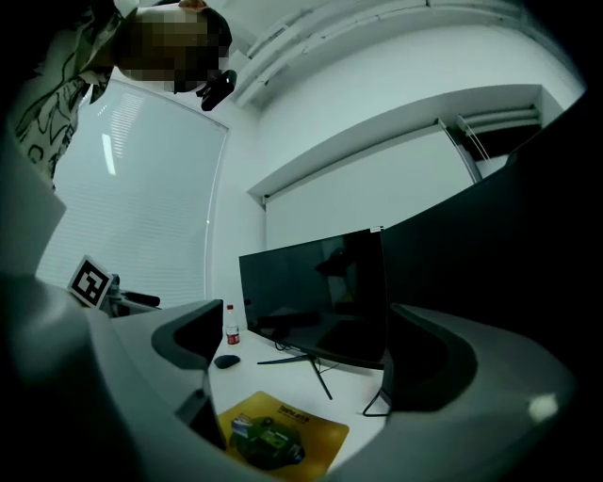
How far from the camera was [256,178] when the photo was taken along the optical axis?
1010 mm

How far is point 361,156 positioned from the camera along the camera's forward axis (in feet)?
2.25

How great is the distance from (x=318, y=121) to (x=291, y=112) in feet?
1.31

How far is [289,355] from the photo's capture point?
51.3cm

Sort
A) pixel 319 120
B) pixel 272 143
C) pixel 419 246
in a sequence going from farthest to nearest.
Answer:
pixel 272 143, pixel 319 120, pixel 419 246

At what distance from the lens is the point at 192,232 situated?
729 millimetres

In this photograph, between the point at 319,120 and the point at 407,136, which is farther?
the point at 319,120

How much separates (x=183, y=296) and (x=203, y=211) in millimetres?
520

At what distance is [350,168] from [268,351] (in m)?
1.02

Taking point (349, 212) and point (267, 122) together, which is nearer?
point (349, 212)

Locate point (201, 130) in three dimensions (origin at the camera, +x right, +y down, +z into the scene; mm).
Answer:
(-770, -828, 808)

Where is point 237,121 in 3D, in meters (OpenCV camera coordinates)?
(-0.606, -1.110, 1.078)

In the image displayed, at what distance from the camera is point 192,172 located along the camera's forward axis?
76.0 cm

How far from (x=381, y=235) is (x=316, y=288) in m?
0.23

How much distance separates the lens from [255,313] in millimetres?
559

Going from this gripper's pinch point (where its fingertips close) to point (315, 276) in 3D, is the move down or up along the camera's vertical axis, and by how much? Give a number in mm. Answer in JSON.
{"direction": "down", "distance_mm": 55}

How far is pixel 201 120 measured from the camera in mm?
804

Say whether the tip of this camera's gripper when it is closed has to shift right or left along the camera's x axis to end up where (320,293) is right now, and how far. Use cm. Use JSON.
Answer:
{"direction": "right", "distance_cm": 6.1}

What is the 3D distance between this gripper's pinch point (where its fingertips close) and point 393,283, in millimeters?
177

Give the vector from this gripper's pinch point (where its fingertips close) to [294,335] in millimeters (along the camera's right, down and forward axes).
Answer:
(-16, 277, 319)

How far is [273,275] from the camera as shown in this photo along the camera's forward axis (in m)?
0.49

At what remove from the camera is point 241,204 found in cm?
101.3

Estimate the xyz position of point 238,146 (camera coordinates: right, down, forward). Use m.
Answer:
(-0.541, -0.795, 1.059)

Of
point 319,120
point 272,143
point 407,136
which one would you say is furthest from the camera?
point 272,143

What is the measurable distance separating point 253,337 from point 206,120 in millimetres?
1619

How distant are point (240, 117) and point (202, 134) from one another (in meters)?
0.53
